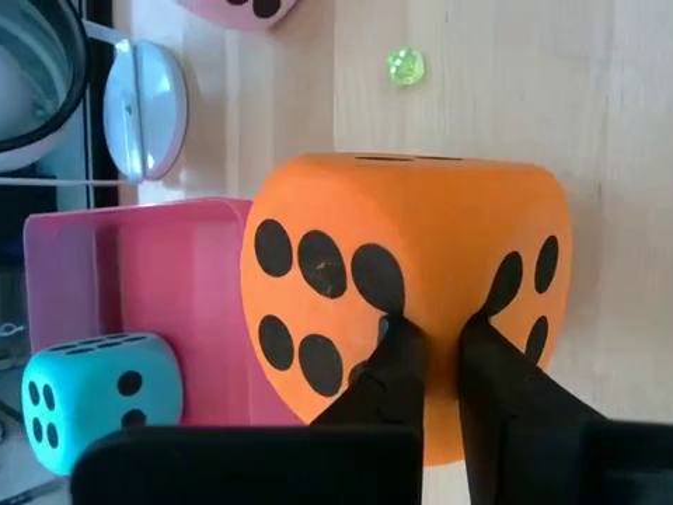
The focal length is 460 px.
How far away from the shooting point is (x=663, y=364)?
6.38 inches

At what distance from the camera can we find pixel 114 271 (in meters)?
0.40

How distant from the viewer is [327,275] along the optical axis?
0.12 meters

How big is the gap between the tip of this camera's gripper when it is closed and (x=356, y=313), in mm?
17

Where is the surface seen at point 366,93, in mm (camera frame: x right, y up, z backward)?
(16, 83, -237)

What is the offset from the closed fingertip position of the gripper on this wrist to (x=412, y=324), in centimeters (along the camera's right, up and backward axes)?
(-0.4, 0.5, 1.1)

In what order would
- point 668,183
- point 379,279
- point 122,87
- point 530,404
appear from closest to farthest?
point 530,404 < point 379,279 < point 668,183 < point 122,87

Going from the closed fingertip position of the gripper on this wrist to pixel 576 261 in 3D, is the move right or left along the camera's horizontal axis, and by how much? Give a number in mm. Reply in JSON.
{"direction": "right", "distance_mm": 79}

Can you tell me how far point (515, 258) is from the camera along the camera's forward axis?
0.12 metres

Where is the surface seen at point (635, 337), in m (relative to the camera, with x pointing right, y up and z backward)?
(0.118, -0.034, -0.168)

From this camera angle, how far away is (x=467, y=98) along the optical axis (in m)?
0.20

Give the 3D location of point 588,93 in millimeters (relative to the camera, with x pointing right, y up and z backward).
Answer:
(101, 64, -174)

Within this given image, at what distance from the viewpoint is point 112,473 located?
0.04 m

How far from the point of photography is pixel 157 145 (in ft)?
1.09

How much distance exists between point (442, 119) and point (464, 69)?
0.02 metres

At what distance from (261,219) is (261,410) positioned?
0.20 metres

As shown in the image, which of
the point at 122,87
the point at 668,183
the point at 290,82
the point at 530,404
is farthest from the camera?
the point at 122,87

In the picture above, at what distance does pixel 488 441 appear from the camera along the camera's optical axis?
0.06 meters

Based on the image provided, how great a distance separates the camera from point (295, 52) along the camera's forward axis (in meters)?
0.27

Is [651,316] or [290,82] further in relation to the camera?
[290,82]

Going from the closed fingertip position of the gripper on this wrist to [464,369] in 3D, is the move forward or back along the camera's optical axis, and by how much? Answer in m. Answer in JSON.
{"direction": "back", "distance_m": 0.033}

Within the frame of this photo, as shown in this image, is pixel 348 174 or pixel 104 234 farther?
pixel 104 234

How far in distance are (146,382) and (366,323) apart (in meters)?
0.25

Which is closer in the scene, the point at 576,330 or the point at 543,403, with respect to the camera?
the point at 543,403

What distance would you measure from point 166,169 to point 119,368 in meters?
0.14

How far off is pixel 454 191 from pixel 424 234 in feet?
0.06

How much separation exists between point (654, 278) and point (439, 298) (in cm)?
11.9
